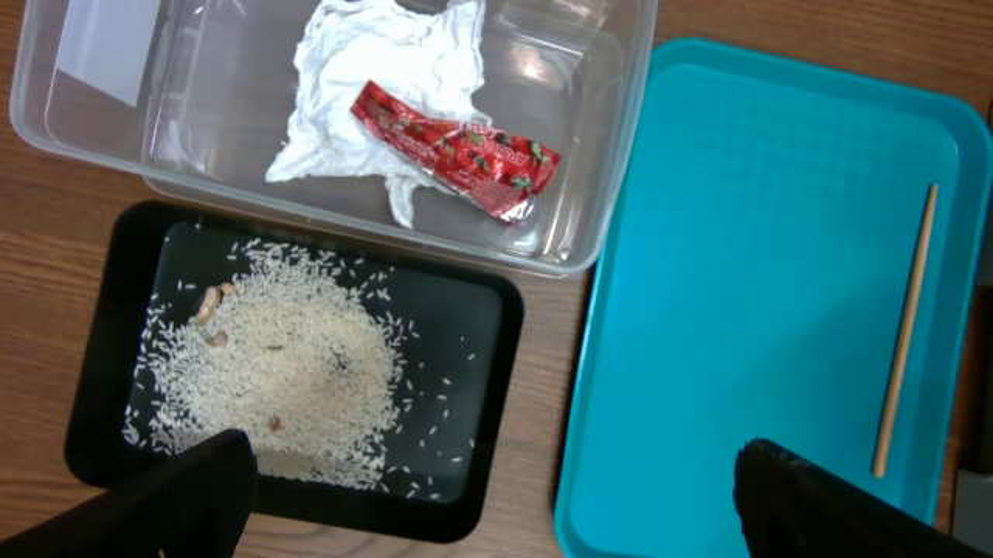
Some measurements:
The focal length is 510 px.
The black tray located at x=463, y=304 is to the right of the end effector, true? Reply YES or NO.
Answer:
NO
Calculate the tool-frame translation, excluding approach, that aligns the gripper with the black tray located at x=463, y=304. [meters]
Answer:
0.026 meters to the left, 0.109 meters down
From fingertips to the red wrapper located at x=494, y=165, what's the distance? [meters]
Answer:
about 0.267 meters
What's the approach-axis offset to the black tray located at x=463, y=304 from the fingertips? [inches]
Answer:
about 10.2 inches
